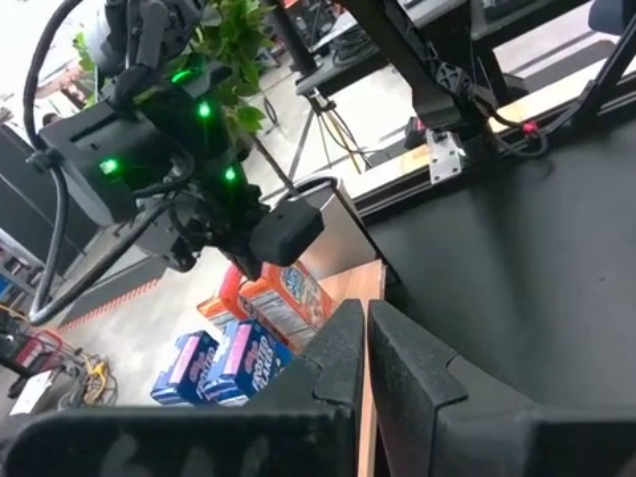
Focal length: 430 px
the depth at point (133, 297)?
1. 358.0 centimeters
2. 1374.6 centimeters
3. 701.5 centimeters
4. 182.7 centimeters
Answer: 1. 358.0 centimeters
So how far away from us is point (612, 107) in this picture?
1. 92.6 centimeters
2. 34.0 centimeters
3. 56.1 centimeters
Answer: 3. 56.1 centimeters
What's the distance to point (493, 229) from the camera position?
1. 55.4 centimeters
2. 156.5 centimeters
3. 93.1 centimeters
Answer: 1. 55.4 centimeters
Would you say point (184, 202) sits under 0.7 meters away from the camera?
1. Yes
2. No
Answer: 1. Yes
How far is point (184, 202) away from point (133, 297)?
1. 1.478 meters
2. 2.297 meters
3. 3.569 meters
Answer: 3. 3.569 meters
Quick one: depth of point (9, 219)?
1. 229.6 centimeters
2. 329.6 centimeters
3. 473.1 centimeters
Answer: 3. 473.1 centimeters
